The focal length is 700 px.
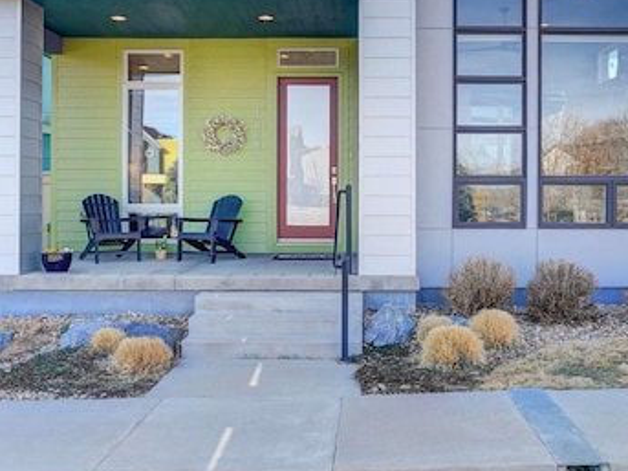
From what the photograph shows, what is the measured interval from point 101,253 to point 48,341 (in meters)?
2.85

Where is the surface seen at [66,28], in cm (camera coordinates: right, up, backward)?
(-317, 267, -912)

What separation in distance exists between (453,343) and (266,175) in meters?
4.57

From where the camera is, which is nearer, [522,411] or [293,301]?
[522,411]

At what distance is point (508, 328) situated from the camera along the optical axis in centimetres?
609

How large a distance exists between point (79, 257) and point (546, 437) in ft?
22.5

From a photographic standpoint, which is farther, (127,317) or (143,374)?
(127,317)

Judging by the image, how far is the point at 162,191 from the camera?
32.3 ft

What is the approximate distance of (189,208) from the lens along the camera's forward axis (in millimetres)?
9746

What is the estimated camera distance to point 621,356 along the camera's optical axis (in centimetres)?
577

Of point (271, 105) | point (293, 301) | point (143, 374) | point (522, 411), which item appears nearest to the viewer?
point (522, 411)

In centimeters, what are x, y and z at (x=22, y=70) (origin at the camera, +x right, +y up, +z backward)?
(-304, 174, -750)

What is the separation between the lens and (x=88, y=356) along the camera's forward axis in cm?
631

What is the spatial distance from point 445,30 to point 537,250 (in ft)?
9.03

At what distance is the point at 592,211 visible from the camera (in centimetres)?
794

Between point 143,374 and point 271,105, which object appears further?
point 271,105

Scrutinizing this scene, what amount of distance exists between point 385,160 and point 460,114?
52.2 inches

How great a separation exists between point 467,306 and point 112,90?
576 cm

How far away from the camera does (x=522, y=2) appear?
25.7 feet

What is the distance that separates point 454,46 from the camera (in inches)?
312

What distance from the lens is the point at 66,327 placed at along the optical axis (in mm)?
7187

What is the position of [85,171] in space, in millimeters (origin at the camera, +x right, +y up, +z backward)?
(-3134, 896, -9867)

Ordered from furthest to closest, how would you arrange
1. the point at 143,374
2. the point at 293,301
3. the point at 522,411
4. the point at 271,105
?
the point at 271,105 > the point at 293,301 > the point at 143,374 > the point at 522,411
